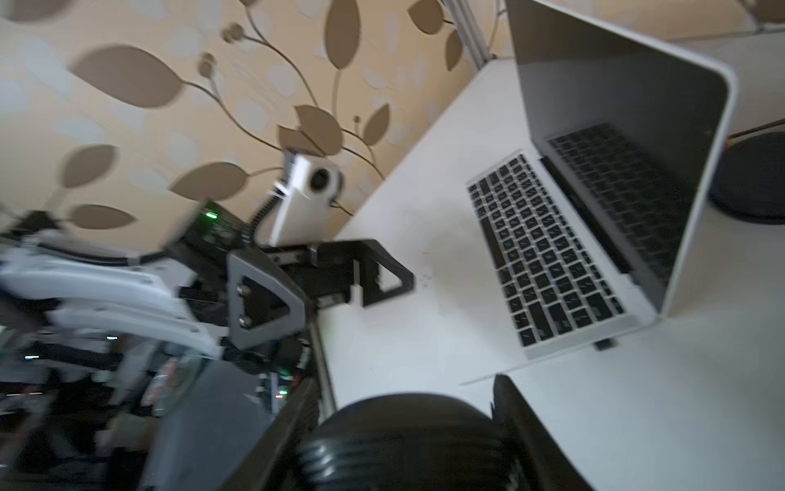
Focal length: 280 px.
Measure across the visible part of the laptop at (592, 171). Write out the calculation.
Physical span ≈ 24.9 cm
Endpoints: (548, 356), (626, 30)
Span in pixels = √((626 − 548)² + (356 − 30)²) = 335 px
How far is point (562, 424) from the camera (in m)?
0.243
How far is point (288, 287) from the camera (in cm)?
18.4
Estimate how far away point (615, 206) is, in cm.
23.8
